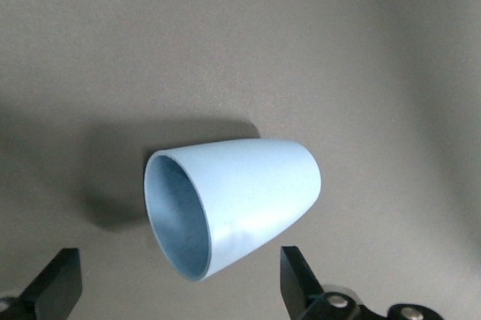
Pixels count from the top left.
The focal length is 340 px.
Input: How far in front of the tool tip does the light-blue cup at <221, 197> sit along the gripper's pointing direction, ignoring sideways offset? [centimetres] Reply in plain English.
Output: To be level with the light-blue cup at <221, 197>, the gripper must still advance 2.6 cm.
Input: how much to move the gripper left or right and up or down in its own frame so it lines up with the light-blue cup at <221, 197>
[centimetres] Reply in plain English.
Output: The alignment correction needed for the light-blue cup at <221, 197> in the tool frame is 2.0 cm to the right and 2.8 cm up.
